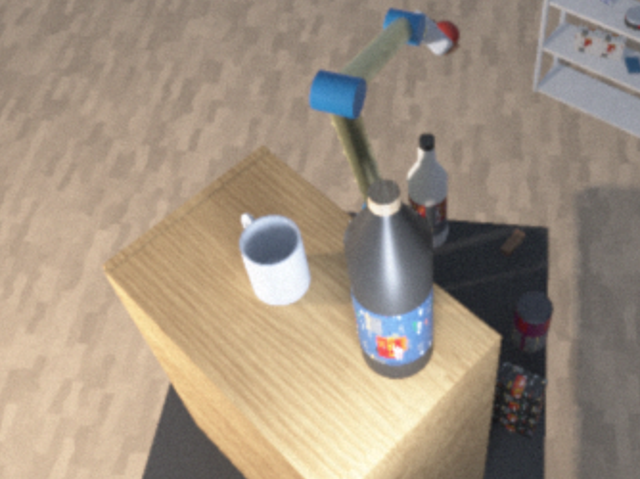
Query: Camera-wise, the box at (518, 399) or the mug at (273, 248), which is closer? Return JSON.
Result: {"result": "mug"}
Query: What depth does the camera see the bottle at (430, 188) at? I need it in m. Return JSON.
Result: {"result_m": 1.57}
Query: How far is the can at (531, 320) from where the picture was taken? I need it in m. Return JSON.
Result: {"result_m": 1.48}
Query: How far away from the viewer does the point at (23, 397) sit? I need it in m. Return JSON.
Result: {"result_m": 2.60}
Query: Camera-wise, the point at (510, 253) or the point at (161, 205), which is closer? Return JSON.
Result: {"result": "point at (510, 253)"}
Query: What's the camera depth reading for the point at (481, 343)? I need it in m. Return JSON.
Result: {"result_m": 1.02}
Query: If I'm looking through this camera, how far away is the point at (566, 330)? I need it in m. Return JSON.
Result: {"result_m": 2.50}
